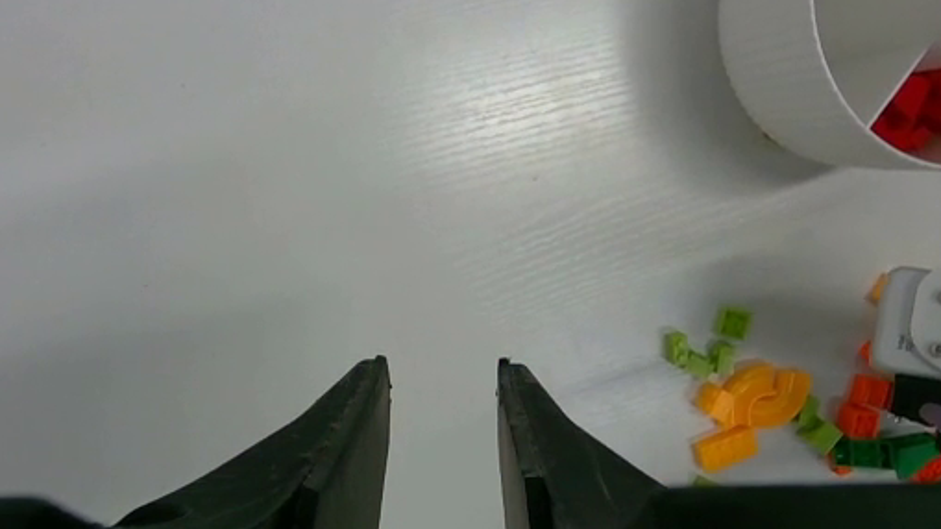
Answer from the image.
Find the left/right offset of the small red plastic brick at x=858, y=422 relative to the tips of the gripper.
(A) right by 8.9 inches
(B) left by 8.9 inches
(A) right by 8.9 inches
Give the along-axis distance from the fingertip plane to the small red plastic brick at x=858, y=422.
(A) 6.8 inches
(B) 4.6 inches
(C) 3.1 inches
(B) 4.6 inches
